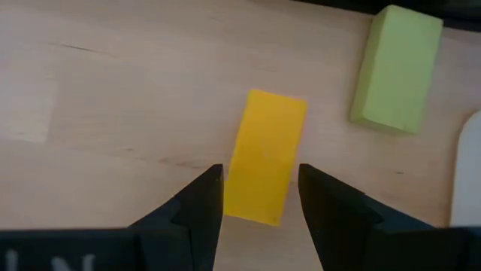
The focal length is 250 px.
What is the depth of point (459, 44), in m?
0.143
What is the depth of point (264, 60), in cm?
14.0
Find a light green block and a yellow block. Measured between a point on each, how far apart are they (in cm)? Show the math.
Light green block: pixel (397, 68), depth ≈ 12.7 cm
Yellow block: pixel (264, 153), depth ≈ 11.9 cm
Difference across the image ≈ 8.3 cm
Depth difference = 12.7 - 11.9 = 0.8 cm
Total distance = √(difference across the image² + depth difference²) = √(8.3² + 0.8²) = 8.3 cm
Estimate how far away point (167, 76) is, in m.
0.137
